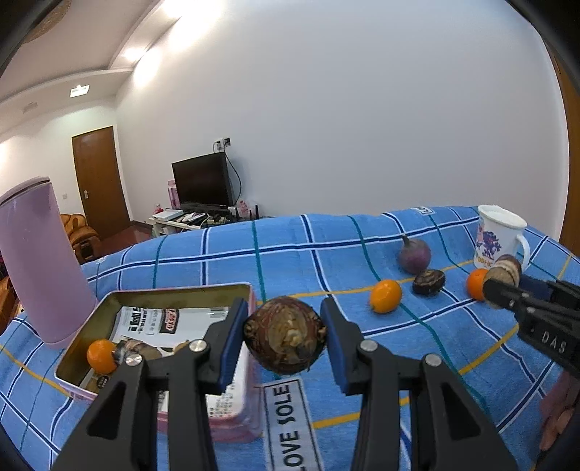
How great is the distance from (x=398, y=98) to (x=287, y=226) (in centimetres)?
112.9

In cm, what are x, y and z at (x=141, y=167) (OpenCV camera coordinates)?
(-214.9, -120.2, 267.0)

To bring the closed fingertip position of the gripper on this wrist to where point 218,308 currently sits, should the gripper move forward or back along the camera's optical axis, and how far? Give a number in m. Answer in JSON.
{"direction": "forward", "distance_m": 0.117}

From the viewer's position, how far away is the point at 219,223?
5.211ft

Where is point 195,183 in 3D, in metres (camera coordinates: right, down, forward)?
(-0.807, -0.584, 1.837)

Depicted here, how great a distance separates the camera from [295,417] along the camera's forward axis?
13.2 centimetres

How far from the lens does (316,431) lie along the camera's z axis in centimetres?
11.8

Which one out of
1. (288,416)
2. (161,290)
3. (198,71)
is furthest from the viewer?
(198,71)

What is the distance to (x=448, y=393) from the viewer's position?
47 millimetres

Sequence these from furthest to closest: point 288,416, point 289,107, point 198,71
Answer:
1. point 198,71
2. point 289,107
3. point 288,416

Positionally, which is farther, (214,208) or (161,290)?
(214,208)

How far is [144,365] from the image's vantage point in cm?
6.1

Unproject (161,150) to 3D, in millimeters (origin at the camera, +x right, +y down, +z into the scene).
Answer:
(-1498, -1185, 2210)

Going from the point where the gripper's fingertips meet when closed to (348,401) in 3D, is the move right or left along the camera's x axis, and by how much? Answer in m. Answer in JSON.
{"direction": "right", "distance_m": 0.050}

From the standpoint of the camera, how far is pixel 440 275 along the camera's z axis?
0.752 feet

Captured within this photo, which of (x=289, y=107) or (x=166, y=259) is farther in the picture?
(x=289, y=107)

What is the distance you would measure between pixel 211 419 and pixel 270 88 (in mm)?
1663

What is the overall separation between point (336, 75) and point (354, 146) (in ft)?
1.54

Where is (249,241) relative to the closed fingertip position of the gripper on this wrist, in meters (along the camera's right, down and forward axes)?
(-0.050, -0.044, 0.193)

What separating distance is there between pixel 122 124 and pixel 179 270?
4196 millimetres

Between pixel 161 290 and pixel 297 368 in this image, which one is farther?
pixel 161 290

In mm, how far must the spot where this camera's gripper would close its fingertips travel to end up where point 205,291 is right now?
137

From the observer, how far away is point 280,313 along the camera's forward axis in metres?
0.10

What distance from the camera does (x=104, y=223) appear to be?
304.2 cm

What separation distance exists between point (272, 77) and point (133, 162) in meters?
2.84

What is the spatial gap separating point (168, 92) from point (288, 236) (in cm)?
261.2

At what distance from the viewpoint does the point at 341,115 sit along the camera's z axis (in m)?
1.11
